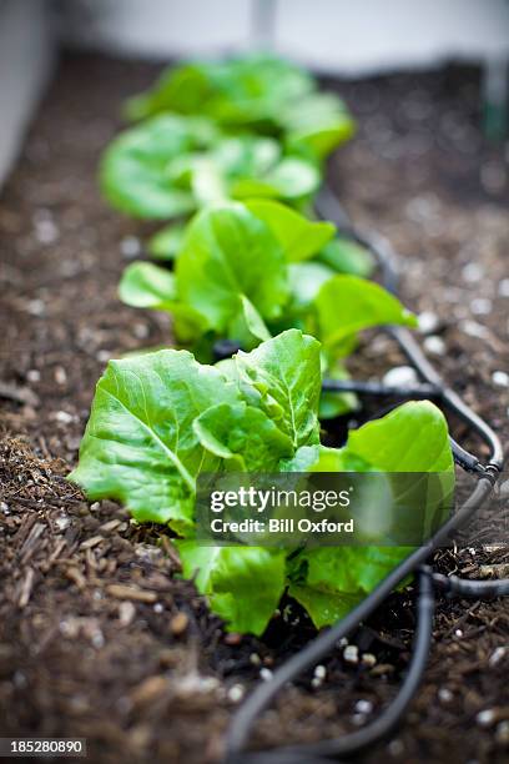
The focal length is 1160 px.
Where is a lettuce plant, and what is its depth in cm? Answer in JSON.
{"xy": [246, 435], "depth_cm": 41.5}
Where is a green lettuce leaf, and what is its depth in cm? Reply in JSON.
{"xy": [372, 453], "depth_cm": 40.7}
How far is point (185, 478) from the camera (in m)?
0.42
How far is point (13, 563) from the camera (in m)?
0.41
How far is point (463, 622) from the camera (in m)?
0.42
